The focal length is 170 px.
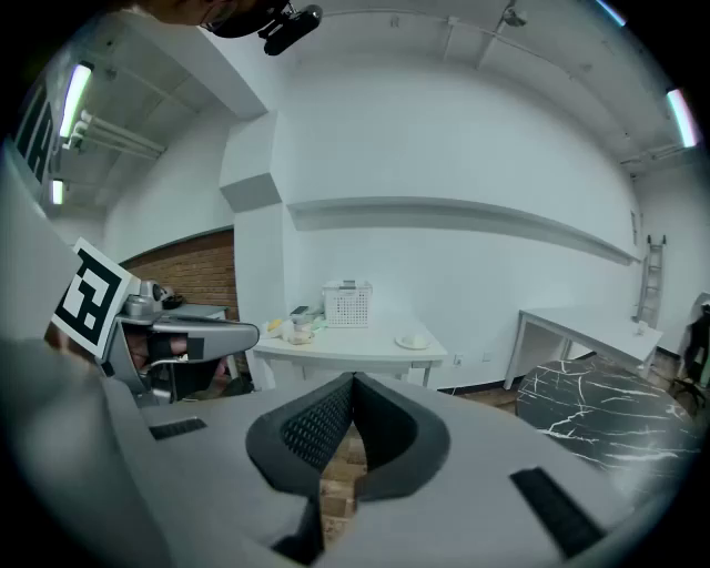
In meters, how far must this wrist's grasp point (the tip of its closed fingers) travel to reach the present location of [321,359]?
0.554

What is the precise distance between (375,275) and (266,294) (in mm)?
719

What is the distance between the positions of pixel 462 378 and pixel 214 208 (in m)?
2.404

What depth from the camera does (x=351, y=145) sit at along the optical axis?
0.881 metres

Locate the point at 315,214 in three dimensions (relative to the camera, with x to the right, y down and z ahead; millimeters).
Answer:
(-286, -501, 1095)

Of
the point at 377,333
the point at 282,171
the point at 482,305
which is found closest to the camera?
the point at 377,333

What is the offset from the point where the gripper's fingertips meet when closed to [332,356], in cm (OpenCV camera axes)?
(-8.3, 20.4, 48.2)

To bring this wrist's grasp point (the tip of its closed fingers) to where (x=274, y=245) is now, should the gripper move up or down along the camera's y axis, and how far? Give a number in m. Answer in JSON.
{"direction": "up", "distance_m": 0.305}

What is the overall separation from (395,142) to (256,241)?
3.578ft

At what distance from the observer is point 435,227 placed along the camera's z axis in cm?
104.9

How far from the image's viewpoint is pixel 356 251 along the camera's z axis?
1.108 metres

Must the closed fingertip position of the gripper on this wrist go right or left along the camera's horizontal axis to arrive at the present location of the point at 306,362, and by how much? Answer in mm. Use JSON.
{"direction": "left", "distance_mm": 187}

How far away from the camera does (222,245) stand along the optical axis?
1179 millimetres

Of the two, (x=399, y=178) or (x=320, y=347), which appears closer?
(x=320, y=347)

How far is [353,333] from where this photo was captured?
771 mm

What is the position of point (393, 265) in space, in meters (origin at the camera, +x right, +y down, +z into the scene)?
(0.243, -0.141, 1.102)

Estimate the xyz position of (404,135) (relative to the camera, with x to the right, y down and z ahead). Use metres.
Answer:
(0.309, -0.982, 0.853)

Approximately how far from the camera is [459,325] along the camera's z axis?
3.624ft

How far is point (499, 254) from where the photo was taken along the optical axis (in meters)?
1.025

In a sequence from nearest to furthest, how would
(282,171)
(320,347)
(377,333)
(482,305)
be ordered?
(320,347)
(377,333)
(282,171)
(482,305)

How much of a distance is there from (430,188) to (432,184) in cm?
2.5

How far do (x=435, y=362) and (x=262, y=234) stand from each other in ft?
3.784

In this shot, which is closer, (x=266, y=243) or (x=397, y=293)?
(x=266, y=243)

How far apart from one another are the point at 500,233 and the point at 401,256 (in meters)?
0.820

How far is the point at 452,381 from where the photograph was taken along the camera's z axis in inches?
45.03

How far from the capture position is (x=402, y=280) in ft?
3.634
